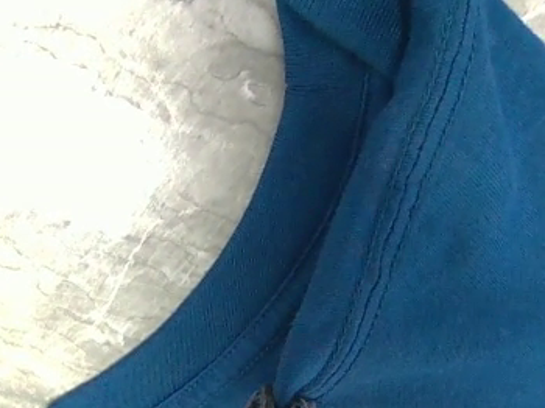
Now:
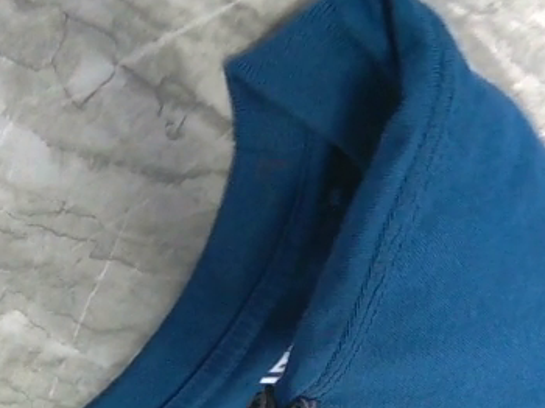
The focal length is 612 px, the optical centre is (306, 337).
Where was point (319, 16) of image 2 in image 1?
out of view
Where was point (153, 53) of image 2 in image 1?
out of view
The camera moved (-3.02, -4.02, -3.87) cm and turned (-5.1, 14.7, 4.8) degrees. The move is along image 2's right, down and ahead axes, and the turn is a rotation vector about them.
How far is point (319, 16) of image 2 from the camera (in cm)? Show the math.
In image 1: out of view, so can't triangulate
Depth by eye: about 13.6 cm
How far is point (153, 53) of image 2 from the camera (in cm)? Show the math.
In image 1: out of view, so can't triangulate
Depth by eye: about 12.9 cm
